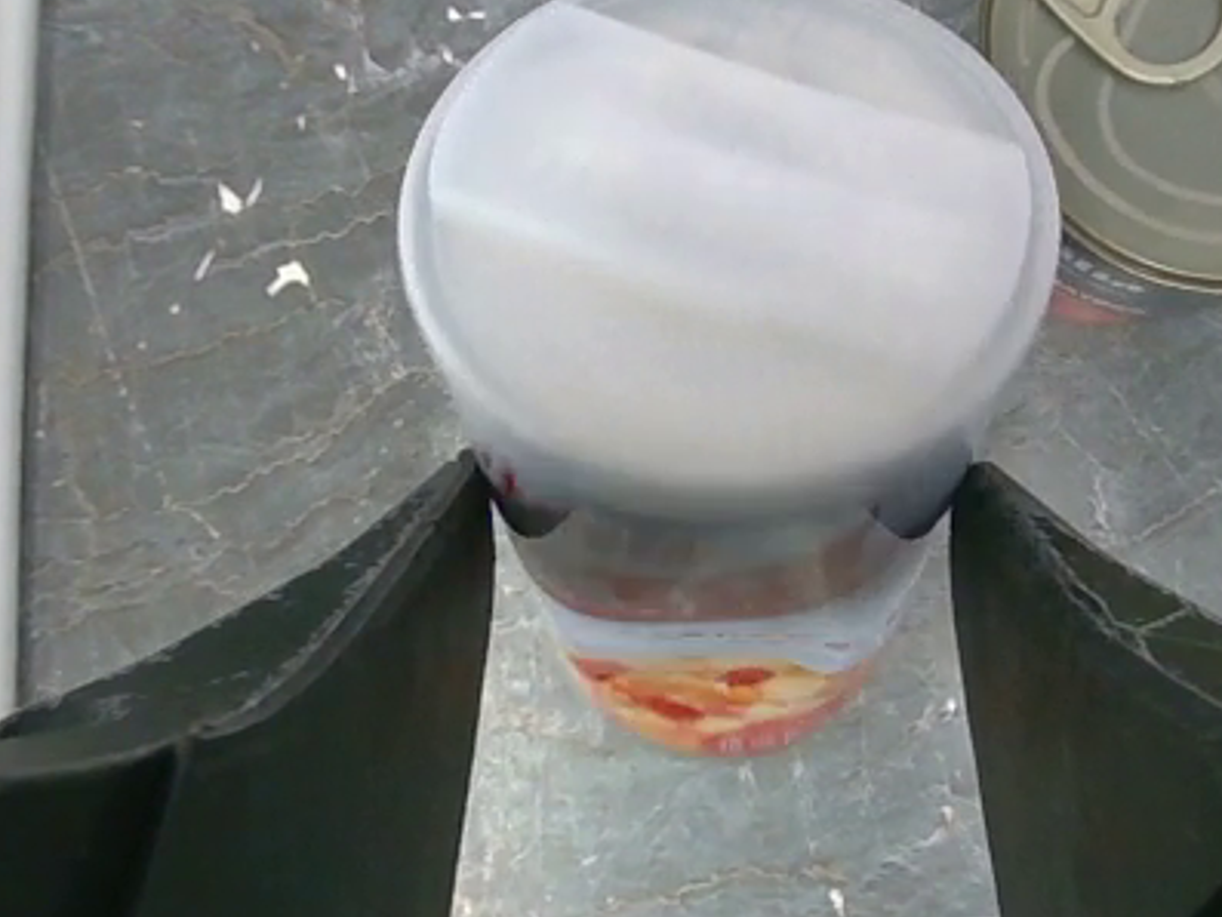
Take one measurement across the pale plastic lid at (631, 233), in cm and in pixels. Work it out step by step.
Physical size ≈ 6.6 cm
Opposite edges: (401, 233), (1057, 233)
Size in pixels = 1057 - 401 = 656 px
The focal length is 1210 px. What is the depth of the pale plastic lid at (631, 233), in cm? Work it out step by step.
Depth = focal length * physical size / size in pixels = 1210 * 6.6 / 656 = 12.2 cm
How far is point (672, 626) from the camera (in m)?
0.139
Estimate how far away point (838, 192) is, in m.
0.120
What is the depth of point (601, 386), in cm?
11.6
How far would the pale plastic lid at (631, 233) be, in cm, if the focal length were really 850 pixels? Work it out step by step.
Depth = focal length * physical size / size in pixels = 850 * 6.6 / 656 = 8.6 cm
